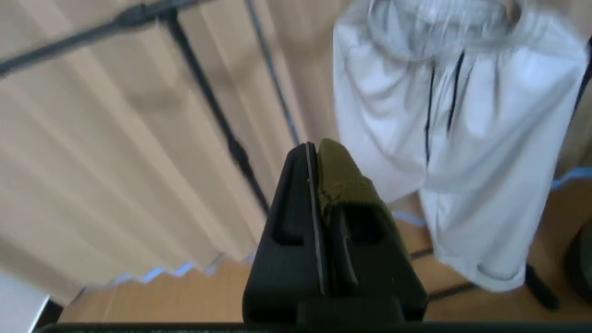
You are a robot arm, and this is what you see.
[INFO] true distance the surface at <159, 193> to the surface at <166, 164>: 7.4 inches
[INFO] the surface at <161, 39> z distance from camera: 26.8 inches
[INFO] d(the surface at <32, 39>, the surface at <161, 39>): 12.0 inches
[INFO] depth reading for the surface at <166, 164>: 37.1 inches
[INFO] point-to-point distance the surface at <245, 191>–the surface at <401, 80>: 25.1 inches
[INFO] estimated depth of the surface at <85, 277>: 58.4 inches
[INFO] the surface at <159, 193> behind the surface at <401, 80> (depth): 19.1 inches
